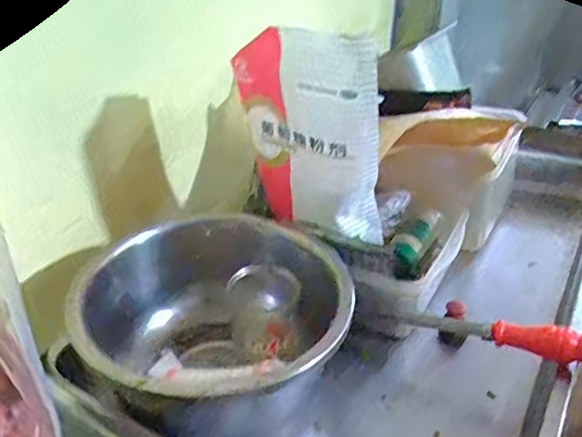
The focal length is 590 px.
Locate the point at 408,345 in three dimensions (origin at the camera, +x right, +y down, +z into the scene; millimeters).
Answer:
(109, 118, 551)

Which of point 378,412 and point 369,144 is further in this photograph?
point 378,412

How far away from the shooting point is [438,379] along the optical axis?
54.5 centimetres

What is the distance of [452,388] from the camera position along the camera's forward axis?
539 millimetres

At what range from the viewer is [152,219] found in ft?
2.180

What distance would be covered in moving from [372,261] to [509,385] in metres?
0.155

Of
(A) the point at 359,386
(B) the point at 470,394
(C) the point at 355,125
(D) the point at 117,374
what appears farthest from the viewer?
(A) the point at 359,386

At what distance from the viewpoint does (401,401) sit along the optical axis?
58.2 centimetres

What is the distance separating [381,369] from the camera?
57.9 centimetres

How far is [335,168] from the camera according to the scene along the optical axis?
20.03 inches

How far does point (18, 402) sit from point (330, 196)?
0.330m

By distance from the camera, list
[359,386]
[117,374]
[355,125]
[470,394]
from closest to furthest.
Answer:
[117,374], [355,125], [470,394], [359,386]

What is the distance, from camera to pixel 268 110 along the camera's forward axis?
0.539 m

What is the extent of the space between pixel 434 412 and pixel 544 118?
164.6 cm

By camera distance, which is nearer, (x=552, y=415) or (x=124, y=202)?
(x=552, y=415)

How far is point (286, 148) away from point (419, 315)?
0.192 m

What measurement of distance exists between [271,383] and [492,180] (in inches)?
13.45

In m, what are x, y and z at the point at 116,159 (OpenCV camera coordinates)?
(-0.182, -0.061, 0.618)

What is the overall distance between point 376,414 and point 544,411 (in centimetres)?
17.4

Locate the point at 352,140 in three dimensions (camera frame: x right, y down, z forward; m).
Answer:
(0.050, -0.064, 0.485)

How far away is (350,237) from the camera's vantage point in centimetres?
54.2

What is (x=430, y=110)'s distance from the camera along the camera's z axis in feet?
1.976

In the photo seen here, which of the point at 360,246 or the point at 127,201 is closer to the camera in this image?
the point at 360,246
